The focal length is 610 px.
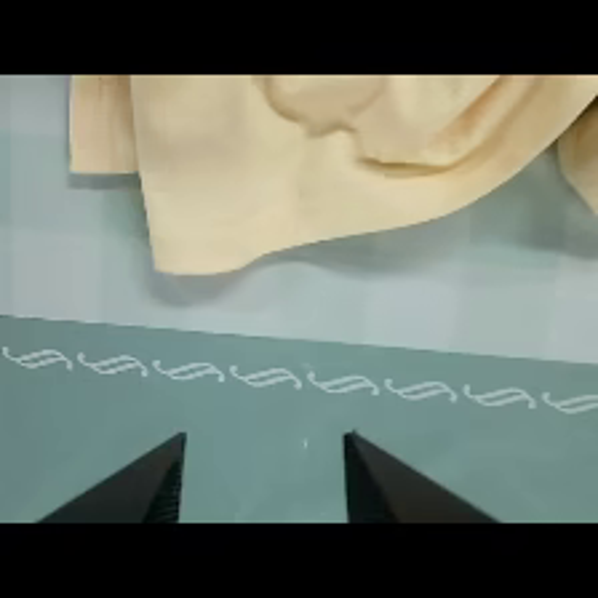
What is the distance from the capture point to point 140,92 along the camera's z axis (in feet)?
0.805

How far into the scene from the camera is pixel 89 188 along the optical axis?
27.3 cm

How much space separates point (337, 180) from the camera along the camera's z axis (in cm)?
26.8

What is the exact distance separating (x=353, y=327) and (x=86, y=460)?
14.4 cm

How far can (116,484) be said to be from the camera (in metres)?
0.151

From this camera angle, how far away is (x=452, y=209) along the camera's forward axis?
9.97 inches

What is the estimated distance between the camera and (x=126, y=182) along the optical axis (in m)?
0.272

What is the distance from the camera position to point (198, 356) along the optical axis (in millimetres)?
289

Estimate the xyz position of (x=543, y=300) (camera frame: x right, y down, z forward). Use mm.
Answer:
(129, -15, 278)

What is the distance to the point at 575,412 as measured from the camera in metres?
0.288

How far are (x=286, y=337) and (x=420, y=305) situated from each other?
0.063m

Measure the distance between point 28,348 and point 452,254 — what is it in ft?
0.661

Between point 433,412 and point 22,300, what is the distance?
0.200m

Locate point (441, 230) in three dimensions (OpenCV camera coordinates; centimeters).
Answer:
(8.2, -4.5, 27.3)

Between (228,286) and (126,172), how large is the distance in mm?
67

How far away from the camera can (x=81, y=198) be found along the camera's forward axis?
0.274m

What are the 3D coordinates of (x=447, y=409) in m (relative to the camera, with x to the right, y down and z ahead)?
(0.089, 0.037, 0.289)

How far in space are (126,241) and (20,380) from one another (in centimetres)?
8.5
